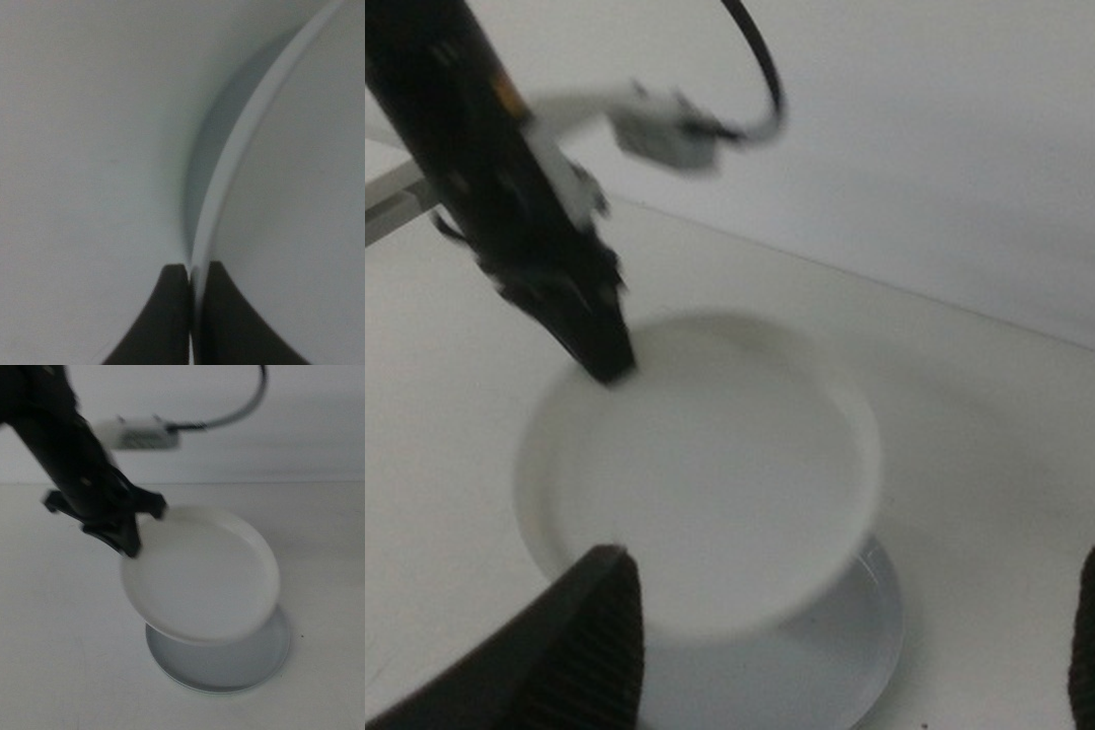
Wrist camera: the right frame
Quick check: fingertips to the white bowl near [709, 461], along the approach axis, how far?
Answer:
The white bowl near [709, 461] lies ahead of the gripper tips, along the gripper axis, by 31.9 centimeters.
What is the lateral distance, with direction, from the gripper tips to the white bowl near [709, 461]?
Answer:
The left/right gap between the gripper fingers and the white bowl near [709, 461] measures 5.7 centimeters to the left.
